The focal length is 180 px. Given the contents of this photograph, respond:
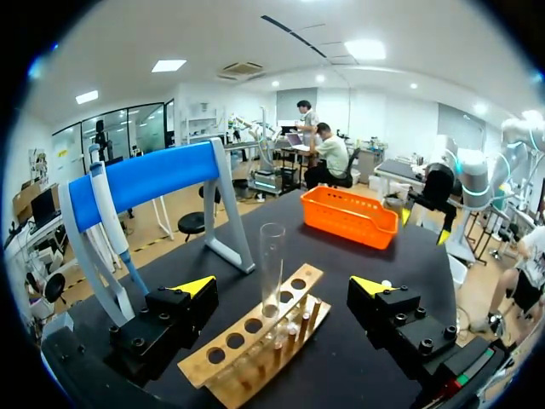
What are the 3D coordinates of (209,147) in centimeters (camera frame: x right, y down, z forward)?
(-12.7, -11.5, 28.7)

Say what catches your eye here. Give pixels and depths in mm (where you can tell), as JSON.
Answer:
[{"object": "basket", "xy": [345, 218], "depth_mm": 460}, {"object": "tube", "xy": [272, 260], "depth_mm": 147}, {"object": "pipette", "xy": [108, 212]}]

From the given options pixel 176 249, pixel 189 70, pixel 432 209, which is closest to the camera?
pixel 432 209

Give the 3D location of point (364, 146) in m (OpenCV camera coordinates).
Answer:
(1.829, -1.455, 3.505)

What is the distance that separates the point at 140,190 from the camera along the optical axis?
19.9cm

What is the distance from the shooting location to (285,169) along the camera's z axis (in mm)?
2837

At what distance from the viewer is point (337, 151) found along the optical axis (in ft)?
7.024

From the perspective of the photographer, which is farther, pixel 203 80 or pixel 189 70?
pixel 203 80

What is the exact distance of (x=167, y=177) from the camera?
0.232 meters

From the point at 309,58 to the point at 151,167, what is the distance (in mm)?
3917

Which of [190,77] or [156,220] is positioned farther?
[190,77]

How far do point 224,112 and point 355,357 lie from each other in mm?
5573

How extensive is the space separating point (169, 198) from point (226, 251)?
306.5cm

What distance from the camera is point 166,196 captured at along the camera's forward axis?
114.02 inches

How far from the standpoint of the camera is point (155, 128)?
415.6cm

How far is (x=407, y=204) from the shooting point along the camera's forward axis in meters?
0.320

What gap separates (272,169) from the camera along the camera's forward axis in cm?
296.5

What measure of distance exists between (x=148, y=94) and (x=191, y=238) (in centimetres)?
491.4
